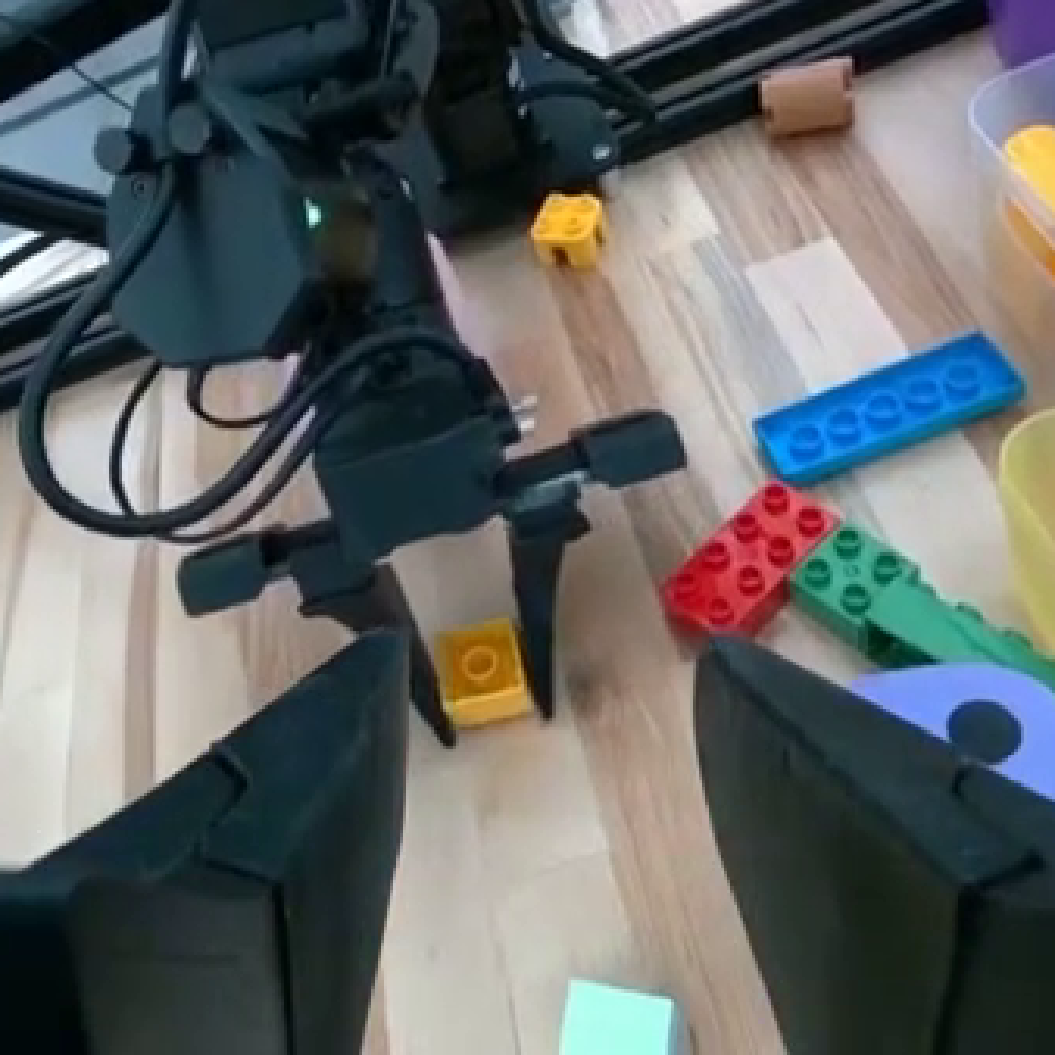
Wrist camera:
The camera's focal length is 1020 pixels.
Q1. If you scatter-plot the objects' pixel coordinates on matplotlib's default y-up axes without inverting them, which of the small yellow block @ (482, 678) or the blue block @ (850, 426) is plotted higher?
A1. the small yellow block

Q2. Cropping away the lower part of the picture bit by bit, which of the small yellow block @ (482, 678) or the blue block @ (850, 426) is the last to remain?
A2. the blue block

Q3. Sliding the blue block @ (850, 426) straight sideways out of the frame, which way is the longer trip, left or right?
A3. left

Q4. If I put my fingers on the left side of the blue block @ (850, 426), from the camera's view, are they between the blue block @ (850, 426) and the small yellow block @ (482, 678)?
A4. yes

